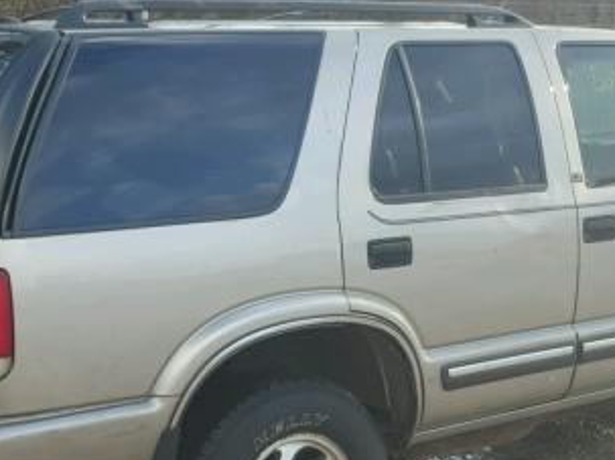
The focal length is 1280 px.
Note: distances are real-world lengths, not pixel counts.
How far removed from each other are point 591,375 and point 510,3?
853cm

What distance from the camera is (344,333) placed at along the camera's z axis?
13.3ft

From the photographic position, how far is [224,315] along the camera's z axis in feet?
11.8

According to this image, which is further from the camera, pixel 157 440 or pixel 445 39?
pixel 445 39

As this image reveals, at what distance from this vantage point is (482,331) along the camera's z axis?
419 centimetres

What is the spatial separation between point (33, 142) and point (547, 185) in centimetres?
183

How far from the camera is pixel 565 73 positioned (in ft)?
15.1

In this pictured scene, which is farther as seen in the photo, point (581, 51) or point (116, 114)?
point (581, 51)

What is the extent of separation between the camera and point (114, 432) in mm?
3409

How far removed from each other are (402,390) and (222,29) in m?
1.28

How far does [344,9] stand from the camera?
13.9 ft

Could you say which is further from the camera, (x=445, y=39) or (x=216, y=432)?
(x=445, y=39)

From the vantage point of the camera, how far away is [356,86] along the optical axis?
4.02m

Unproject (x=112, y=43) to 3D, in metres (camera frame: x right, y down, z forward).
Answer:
(-0.54, -0.51, 3.60)

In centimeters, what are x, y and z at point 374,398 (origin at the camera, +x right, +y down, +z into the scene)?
(22, 55, 420)

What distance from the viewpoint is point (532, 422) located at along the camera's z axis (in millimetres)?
4583

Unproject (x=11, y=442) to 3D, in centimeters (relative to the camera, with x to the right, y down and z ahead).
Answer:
(-75, 54, 327)

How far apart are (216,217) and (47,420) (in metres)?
0.73

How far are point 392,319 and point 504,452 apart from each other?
6.14 feet

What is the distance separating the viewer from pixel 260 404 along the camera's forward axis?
3742 millimetres

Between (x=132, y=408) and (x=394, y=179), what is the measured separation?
3.75 feet
